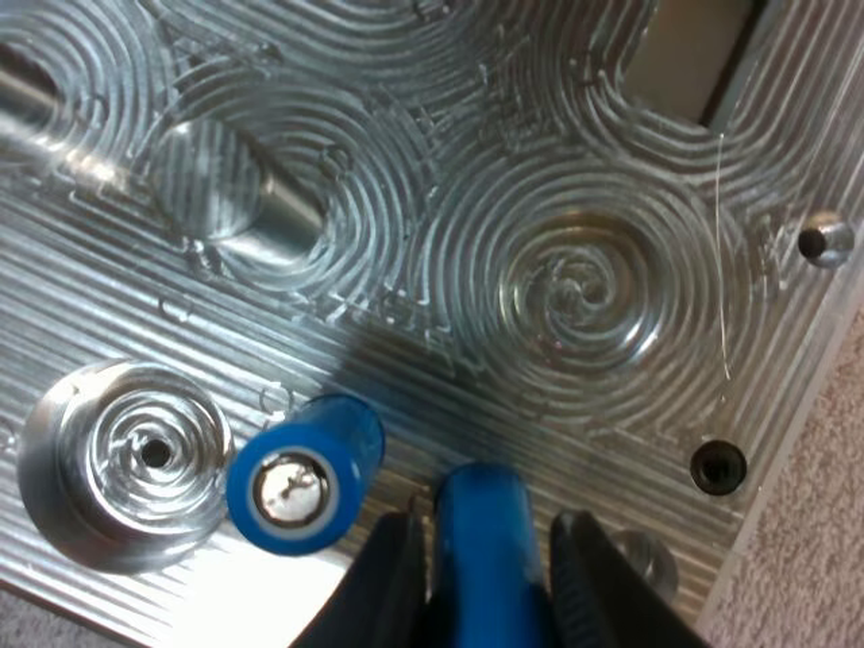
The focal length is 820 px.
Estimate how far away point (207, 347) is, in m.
0.155
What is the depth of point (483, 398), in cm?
15.7
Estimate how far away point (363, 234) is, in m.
0.155
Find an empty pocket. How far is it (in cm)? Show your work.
Position in the image: (123, 459)
Edge pixels: (110, 573), (135, 360)
Span in pixels = √((135 − 110)² + (573 − 360)²) = 214 px
Physical span ≈ 4.1 cm
Distance = focal length × physical span ÷ span in pixels = 820 × 4.1 ÷ 214 = 15.7 cm
